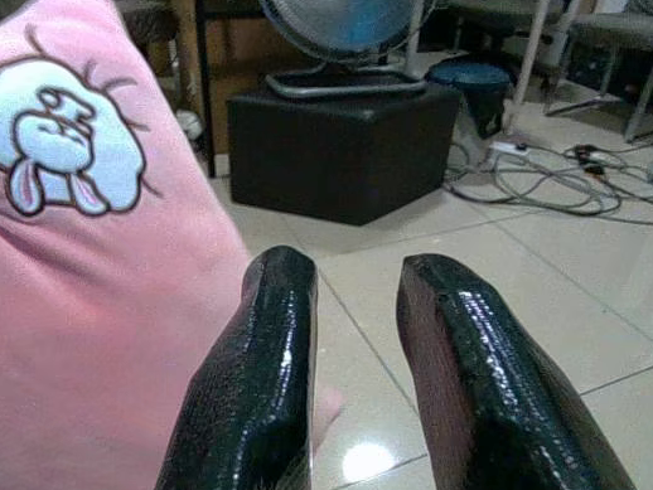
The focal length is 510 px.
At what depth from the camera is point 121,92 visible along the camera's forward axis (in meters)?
0.275

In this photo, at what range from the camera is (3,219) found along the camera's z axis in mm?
232

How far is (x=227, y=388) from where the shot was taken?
6.2 centimetres

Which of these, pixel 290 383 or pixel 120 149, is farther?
pixel 120 149

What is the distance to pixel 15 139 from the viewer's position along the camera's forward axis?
0.764 feet

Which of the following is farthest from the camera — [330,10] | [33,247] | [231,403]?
[330,10]

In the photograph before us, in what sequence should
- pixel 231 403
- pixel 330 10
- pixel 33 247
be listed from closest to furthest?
pixel 231 403
pixel 33 247
pixel 330 10

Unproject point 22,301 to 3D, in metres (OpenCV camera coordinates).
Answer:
(-0.144, 0.027, 0.240)

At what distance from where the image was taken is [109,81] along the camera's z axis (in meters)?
0.272

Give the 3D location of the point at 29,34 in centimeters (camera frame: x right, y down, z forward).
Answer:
(-14.6, -10.4, 24.5)

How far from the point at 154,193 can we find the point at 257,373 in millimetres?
235

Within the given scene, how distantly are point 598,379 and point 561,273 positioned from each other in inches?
11.59

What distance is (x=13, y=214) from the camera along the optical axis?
0.233 m

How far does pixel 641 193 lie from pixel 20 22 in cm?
159.3

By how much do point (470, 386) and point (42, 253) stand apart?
23.6cm

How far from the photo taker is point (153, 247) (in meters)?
0.273

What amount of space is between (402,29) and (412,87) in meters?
0.134

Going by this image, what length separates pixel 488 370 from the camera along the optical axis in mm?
64

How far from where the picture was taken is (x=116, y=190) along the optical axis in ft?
0.862

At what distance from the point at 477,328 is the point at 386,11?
47.89 inches

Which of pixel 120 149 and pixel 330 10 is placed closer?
pixel 120 149

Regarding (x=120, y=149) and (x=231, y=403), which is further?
(x=120, y=149)

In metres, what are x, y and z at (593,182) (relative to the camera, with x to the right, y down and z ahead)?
(0.780, -0.185, 1.501)
